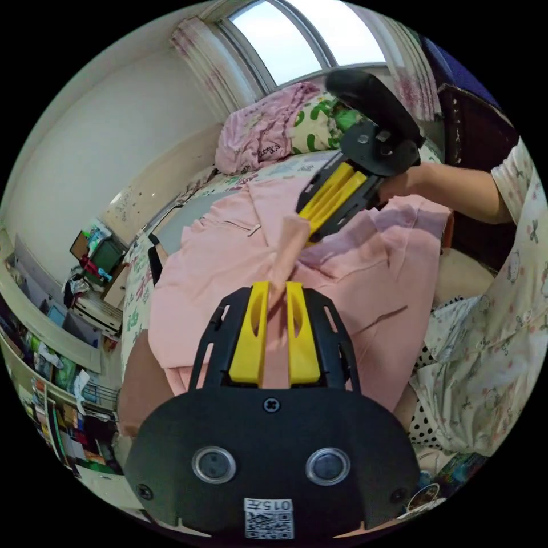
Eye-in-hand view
Query: Guess how far the spot at pixel column 204, row 273 is from the lens. Use mm. Leave out the unit.
Result: 530
Query: What depth would a depth sensor at the camera report for the spot at pixel column 258, row 216? Use mm. Leave out the unit.
Result: 595
Query: Am I right that the spot at pixel column 157, row 167 is closer to the camera than the spot at pixel column 412, row 252, or not? Return a boolean.
Result: False
Query: i need the depth for the spot at pixel column 306, row 153
Use mm. Leave out the unit.
Result: 1066
Query: Quick one: depth of the spot at pixel column 157, row 205? Use mm. Leave out the unit.
Result: 2126
Query: Given 5000 mm, is the spot at pixel column 150, row 218 nearer the camera than that? Return a boolean.
Result: True
